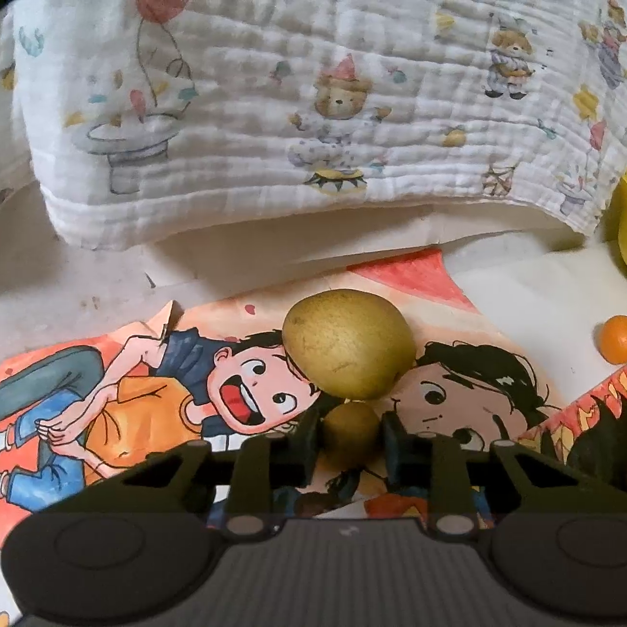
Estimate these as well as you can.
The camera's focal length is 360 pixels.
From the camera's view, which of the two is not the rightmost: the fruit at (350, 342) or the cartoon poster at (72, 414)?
The cartoon poster
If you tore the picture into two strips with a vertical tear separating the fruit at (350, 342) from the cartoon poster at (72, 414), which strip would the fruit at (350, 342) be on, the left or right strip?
Right
